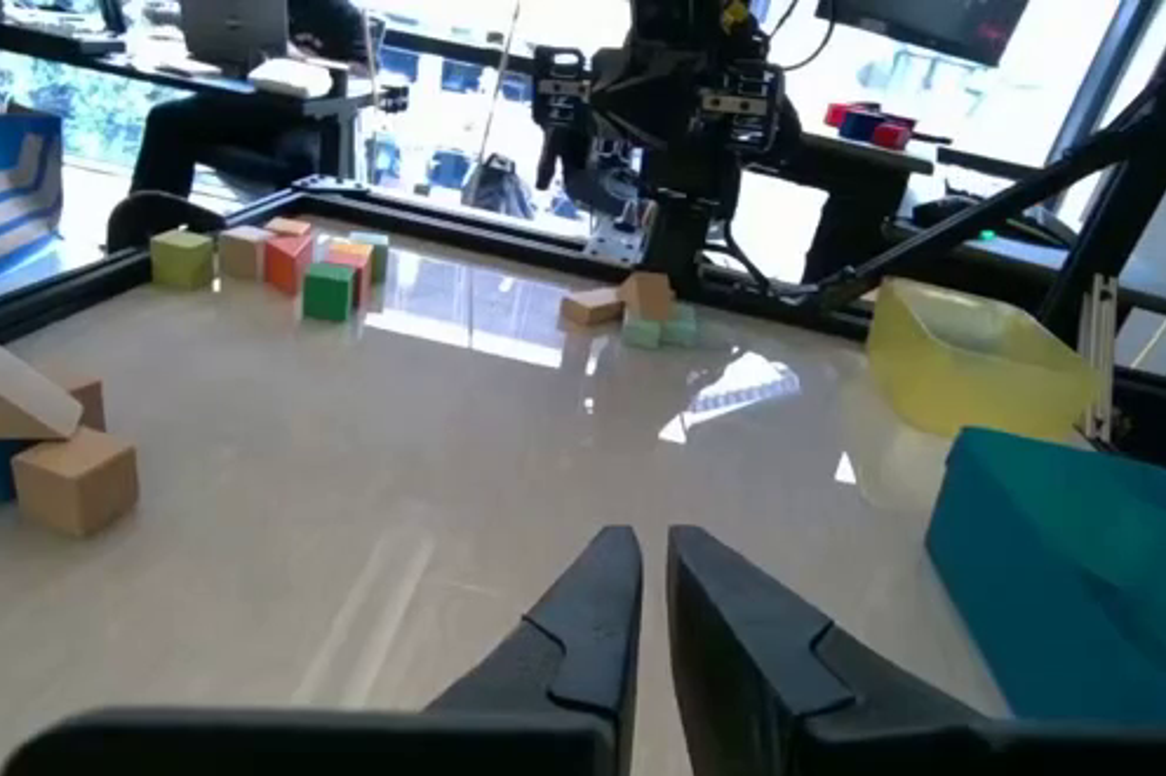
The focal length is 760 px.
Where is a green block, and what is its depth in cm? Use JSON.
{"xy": [182, 248], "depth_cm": 52.4}
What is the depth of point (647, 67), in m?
0.520
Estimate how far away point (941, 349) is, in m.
0.545
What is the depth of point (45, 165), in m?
2.942
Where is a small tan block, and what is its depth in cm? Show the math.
Location: (76, 473)
Endpoints: (63, 443), (97, 531)
Apparent size = sqrt((97 - 63)**2 + (531 - 443)**2) = 94 px
Real size ~ 3.8 cm
Depth = focal length * real size / apparent size = 760 * 3.8 / 94 = 30.7 cm
